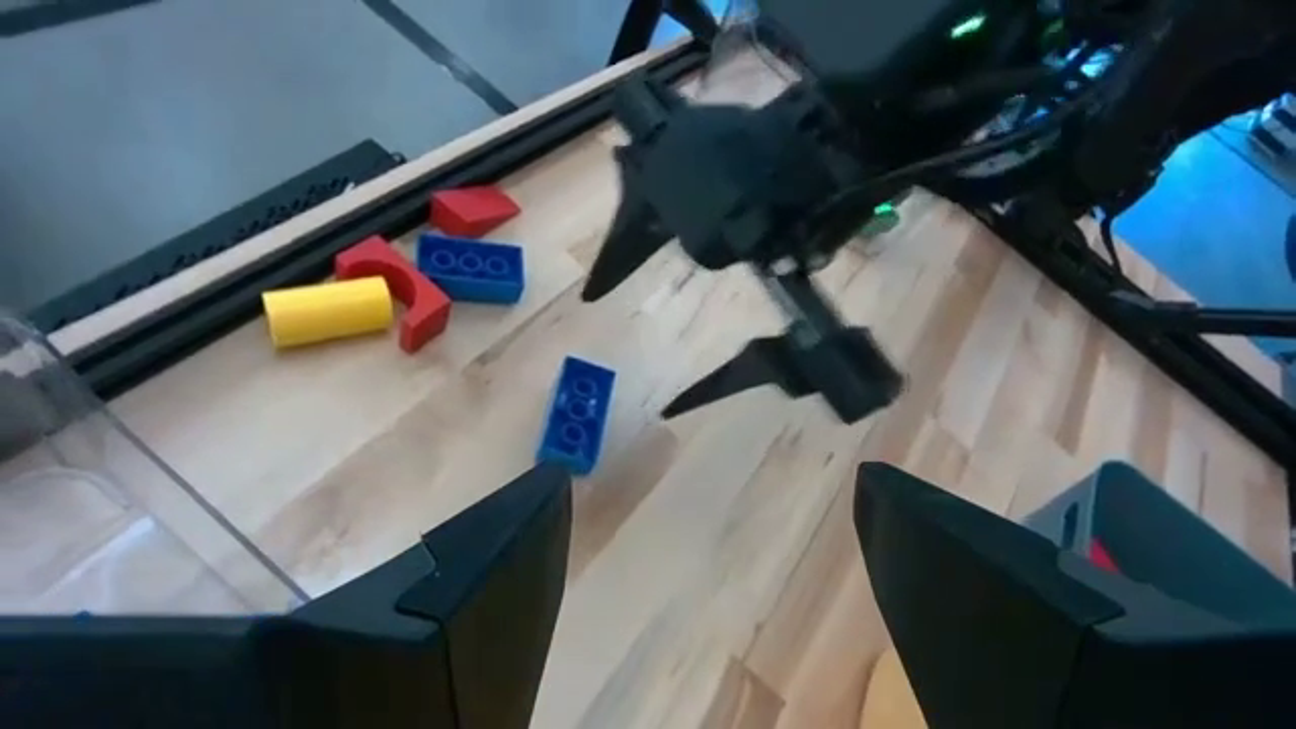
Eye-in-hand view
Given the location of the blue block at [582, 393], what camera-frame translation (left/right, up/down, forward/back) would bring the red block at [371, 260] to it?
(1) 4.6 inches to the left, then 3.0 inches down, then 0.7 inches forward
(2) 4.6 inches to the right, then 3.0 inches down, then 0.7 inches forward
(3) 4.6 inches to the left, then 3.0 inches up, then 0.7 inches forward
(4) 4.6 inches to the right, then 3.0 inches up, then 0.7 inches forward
(2)
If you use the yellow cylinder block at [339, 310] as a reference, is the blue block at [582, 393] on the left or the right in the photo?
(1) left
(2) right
(2)
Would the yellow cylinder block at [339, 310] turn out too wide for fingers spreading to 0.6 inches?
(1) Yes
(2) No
(1)
